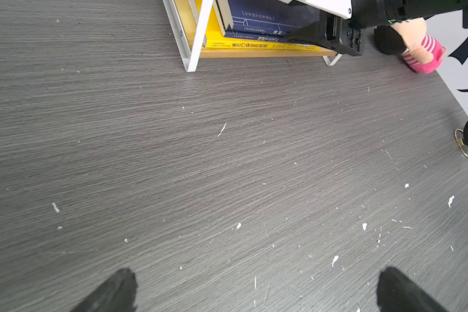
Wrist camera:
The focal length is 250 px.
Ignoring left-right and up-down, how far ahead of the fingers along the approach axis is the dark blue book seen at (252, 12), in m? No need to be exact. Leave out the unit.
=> 0.32
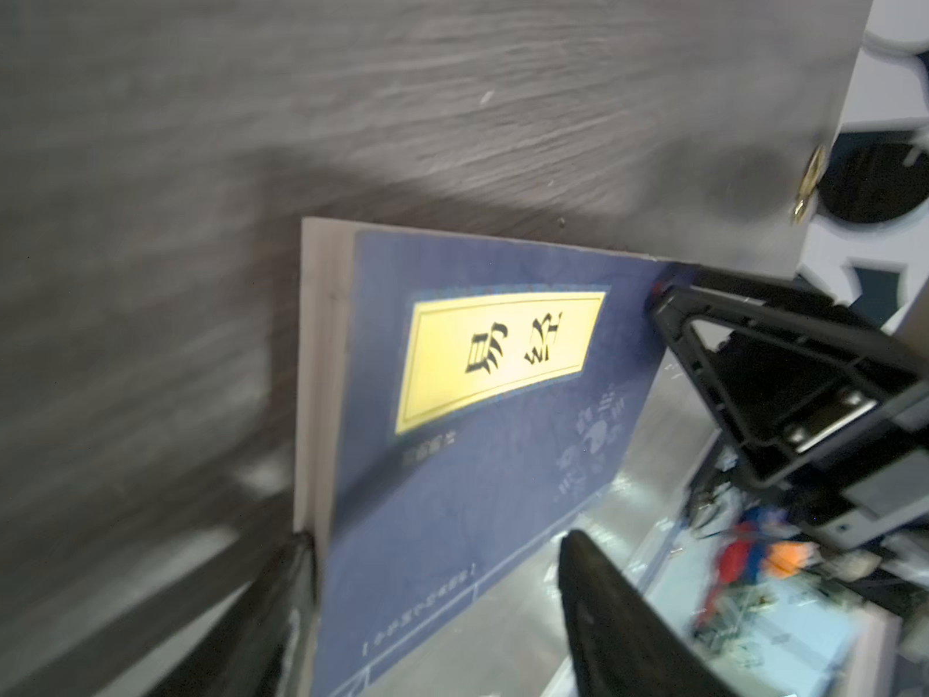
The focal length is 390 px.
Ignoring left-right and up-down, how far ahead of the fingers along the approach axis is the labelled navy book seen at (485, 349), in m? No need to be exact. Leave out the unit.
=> 0.03
